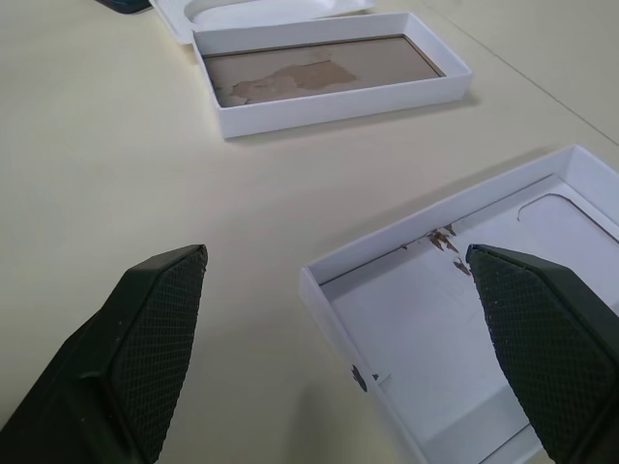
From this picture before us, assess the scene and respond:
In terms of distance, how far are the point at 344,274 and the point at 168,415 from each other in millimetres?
110

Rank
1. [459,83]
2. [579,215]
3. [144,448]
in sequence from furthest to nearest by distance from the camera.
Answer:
[459,83]
[579,215]
[144,448]

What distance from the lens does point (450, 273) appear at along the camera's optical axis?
175 millimetres

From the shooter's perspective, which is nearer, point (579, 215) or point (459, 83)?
point (579, 215)

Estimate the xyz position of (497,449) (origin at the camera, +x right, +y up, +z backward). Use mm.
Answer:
(68, -77, -134)

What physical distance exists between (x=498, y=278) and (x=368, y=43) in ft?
0.85

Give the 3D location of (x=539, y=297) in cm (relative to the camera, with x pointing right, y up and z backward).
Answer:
(4.5, -1.3, -7.3)

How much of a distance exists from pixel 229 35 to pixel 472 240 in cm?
21.1

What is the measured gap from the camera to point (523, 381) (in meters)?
0.08

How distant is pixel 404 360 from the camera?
15.1cm

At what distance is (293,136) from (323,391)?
0.14 m

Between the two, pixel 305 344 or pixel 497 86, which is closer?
pixel 305 344

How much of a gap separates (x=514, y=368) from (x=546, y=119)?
0.750ft

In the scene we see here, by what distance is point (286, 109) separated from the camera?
221 mm

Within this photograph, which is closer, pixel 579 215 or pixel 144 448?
pixel 144 448

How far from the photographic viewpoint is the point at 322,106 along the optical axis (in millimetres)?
230

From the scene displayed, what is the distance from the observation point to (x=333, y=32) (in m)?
0.29

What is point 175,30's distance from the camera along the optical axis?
0.28 meters

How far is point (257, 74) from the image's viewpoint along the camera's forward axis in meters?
0.26

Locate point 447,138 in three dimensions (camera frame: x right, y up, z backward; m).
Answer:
(0.087, 0.057, -0.233)

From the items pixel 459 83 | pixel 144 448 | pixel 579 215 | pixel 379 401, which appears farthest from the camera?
pixel 459 83

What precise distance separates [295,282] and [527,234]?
119 millimetres

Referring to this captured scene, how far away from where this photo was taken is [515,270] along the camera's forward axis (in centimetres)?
8.2
